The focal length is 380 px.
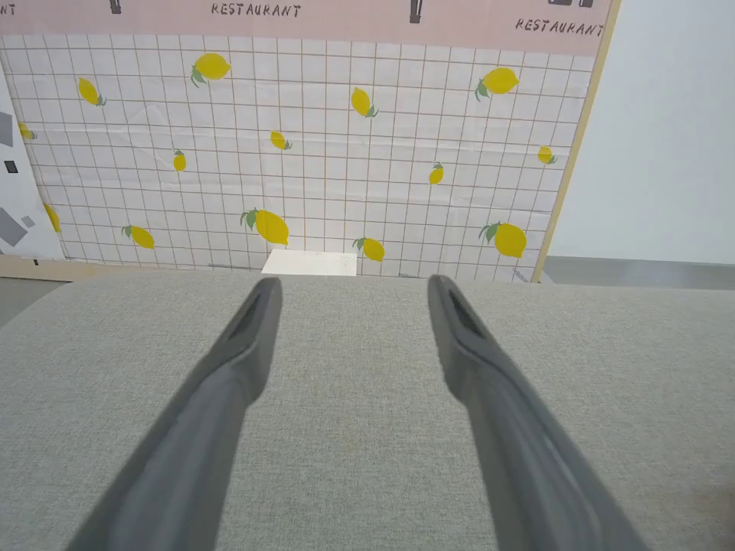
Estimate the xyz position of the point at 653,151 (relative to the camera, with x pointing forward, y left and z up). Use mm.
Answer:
(1019, -764, 332)

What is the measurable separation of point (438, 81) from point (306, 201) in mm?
379

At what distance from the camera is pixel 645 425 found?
26.2cm

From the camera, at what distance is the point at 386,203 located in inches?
34.51

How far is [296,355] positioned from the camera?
0.974 feet

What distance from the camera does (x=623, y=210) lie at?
1103 millimetres

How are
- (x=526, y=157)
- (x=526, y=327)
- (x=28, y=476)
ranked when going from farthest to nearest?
(x=526, y=157) → (x=526, y=327) → (x=28, y=476)

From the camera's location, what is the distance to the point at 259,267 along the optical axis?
3.131ft

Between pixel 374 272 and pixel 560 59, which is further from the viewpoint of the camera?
pixel 374 272

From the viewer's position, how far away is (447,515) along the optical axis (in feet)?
0.66

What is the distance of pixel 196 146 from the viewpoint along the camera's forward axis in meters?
0.79

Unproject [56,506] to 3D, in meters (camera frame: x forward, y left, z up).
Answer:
(0.186, 0.167, -0.126)

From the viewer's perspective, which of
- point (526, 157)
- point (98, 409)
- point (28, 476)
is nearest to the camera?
point (28, 476)

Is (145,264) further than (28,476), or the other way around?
(145,264)

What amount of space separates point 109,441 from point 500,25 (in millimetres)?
864

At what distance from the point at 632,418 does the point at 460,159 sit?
2.183ft

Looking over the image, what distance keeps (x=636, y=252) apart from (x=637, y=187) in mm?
210

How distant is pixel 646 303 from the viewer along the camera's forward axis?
422 millimetres

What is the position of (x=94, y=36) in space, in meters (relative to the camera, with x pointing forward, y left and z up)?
(0.672, 0.544, 0.479)

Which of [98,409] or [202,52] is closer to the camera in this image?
[98,409]

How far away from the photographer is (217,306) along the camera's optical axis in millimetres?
353

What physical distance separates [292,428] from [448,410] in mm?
104

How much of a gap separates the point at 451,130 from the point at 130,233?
2.656 feet
